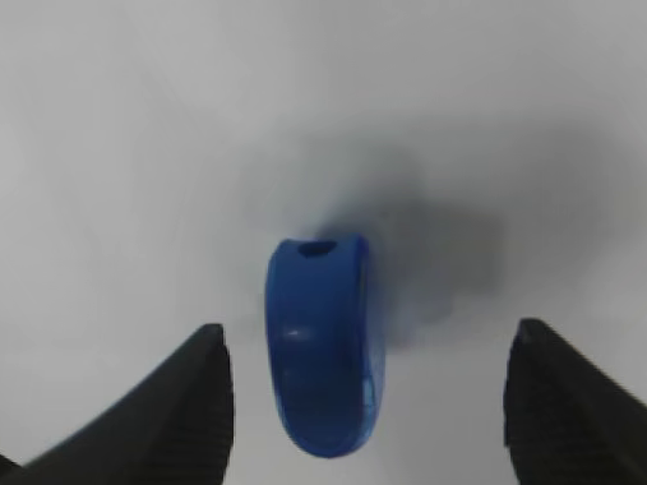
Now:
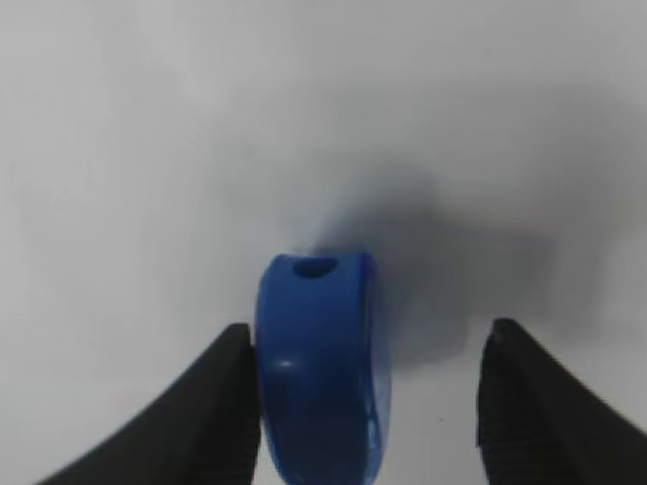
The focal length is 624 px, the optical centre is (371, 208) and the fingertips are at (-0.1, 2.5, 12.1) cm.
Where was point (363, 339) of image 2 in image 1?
[358, 310]
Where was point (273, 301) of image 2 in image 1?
[280, 279]
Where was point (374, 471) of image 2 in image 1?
[371, 424]
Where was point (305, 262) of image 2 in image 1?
[308, 244]
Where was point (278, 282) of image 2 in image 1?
[285, 262]
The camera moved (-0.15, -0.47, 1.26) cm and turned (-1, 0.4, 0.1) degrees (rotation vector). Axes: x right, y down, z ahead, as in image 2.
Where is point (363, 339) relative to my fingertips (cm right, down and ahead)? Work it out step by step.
Same point in image 1: (358, 310)
Lens distortion: small
Without the rotation = (358, 310) rotated by (1, -0.4, -0.1) degrees = (354, 299)
Disparity in y = 299 − 339 = -40 px
Pixels from centre = 299 − 208 = 91 px
Depth = (focal length × move down − pixels from centre × move ahead) ÷ disparity = (624 × (-0.47) − 91 × 1.26) ÷ (-40) = (-293.28 − 114.66) ÷ (-40) = -407.94 ÷ (-40) = 10.2 cm
Right of the camera = (x − centre x) × depth ÷ focal length = (363 − 371) × 10.2 ÷ 624 = -0.1 cm
Down from the camera = (y − centre y) × depth ÷ focal length = (339 − 208) × 10.2 ÷ 624 = 2.1 cm
Offset = (right, down, depth) − fingertips = (-0.1, 2.1, 10.2) − (-0.1, 2.5, 12.1) = (0.0, -0.4, -1.9) cm
Between the fingers? maybe
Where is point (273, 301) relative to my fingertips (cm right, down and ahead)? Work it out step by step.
Same point in image 1: (280, 279)
Lens distortion: small
Without the rotation = (280, 279) rotated by (1, -0.4, -0.1) degrees = (276, 268)
Disparity in y = 268 − 301 = -33 px
Pixels from centre = 268 − 208 = 60 px
Depth = (focal length × move down − pixels from centre × move ahead) ÷ disparity = (624 × (-0.47) − 60 × 1.26) ÷ (-33) = (-293.28 − 75.6) ÷ (-33) = -368.88 ÷ (-33) = 11.2 cm
Right of the camera = (x − centre x) × depth ÷ focal length = (273 − 371) × 11.2 ÷ 624 = -1.8 cm
Down from the camera = (y − centre y) × depth ÷ focal length = (301 − 208) × 11.2 ÷ 624 = 1.7 cm
Offset = (right, down, depth) − fingertips = (-1.8, 1.7, 11.2) − (-0.1, 2.5, 12.1) = (-1.7, -0.8, -0.9) cm
Between the fingers? maybe
